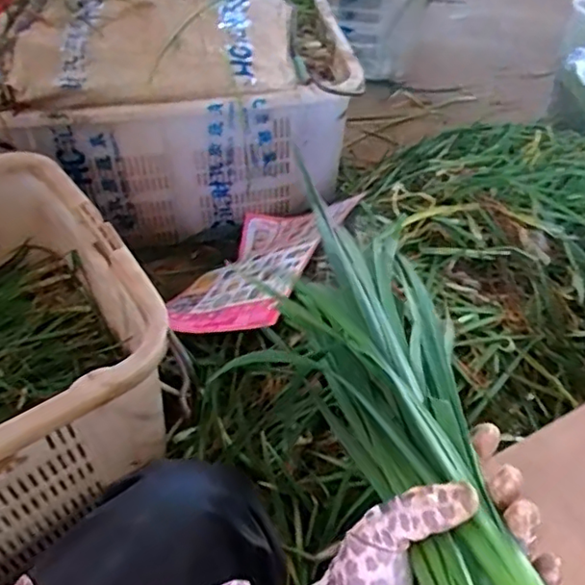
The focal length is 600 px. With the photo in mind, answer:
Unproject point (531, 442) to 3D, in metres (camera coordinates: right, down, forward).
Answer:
(0.217, 0.135, 0.555)

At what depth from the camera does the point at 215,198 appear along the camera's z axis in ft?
3.713

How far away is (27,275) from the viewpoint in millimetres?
939

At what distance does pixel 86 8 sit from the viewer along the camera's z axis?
107.6cm

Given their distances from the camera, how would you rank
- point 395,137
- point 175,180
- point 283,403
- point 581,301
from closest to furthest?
point 283,403 < point 581,301 < point 175,180 < point 395,137

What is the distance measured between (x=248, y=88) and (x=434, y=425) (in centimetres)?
75.1

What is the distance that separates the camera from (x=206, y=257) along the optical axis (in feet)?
4.055

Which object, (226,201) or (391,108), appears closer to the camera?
(226,201)

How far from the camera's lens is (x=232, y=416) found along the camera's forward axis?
840 mm

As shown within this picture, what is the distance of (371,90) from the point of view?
5.312 ft

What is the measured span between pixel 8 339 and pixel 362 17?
1186 millimetres

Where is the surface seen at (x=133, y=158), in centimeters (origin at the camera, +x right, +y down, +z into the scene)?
(-27.4, -23.1, 102.4)

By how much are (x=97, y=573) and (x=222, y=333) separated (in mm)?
490

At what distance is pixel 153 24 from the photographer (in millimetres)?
1007

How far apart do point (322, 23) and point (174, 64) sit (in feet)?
1.307

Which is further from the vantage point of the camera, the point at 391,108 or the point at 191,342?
the point at 391,108

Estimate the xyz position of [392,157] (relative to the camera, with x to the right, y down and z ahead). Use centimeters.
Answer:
(20.7, -28.1, 123.4)

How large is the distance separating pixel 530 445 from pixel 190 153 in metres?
0.723

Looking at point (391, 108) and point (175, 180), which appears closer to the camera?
point (175, 180)

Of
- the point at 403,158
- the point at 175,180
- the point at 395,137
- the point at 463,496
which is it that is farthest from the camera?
the point at 395,137

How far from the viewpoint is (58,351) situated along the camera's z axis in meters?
0.855

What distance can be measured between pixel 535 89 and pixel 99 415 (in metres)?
1.374

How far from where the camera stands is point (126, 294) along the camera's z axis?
751 millimetres
